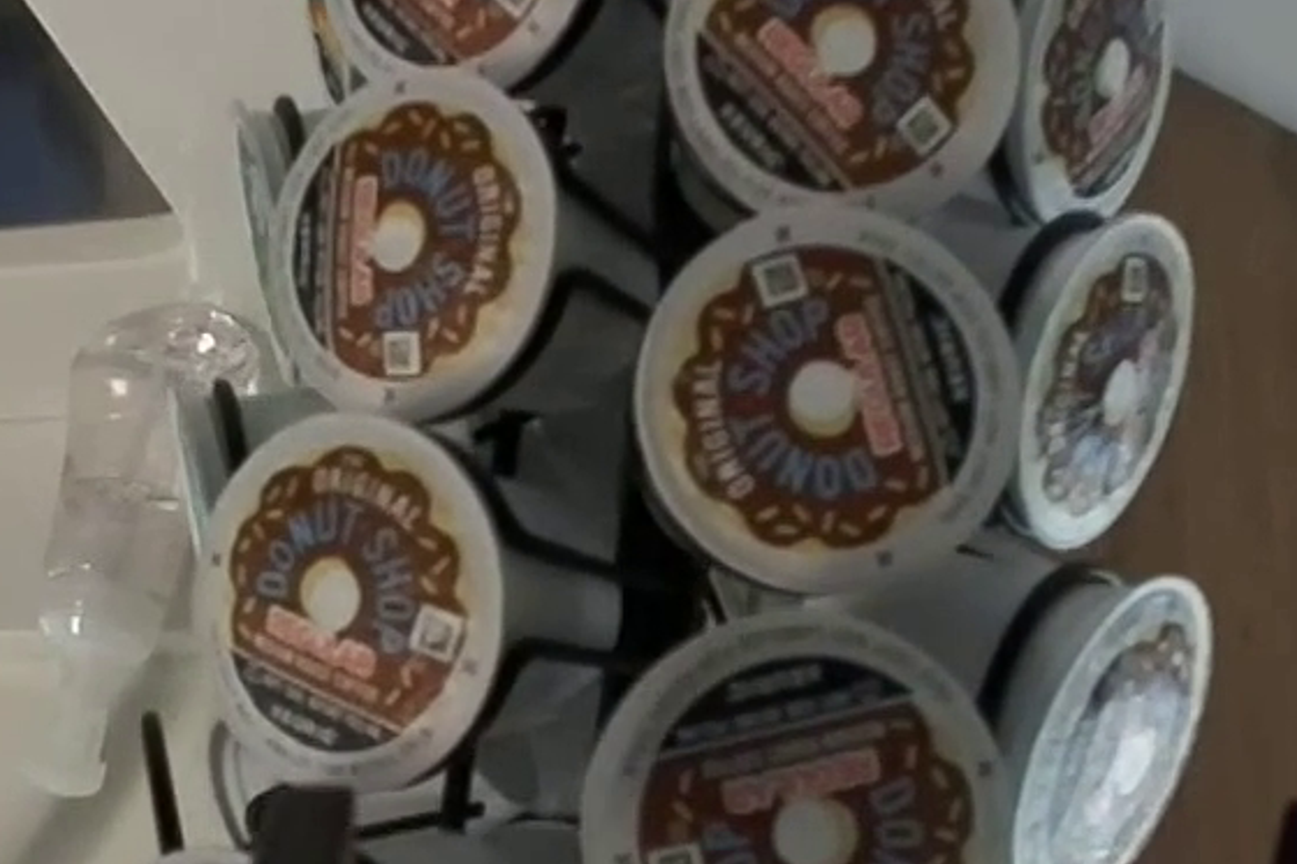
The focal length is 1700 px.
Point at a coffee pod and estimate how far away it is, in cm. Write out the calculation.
Position in the image: (800, 823)
Endpoints: (583, 840), (1004, 812)
Apparent span = sqrt((1004 - 583)^2 + (840 - 812)^2) = 422 px
Real span: about 5.0 cm
Depth = focal length * real span / apparent span = 1700 * 5.0 / 422 = 20.1 cm
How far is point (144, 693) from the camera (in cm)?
64.5
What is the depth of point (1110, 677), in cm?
22.4
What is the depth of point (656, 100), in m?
0.26
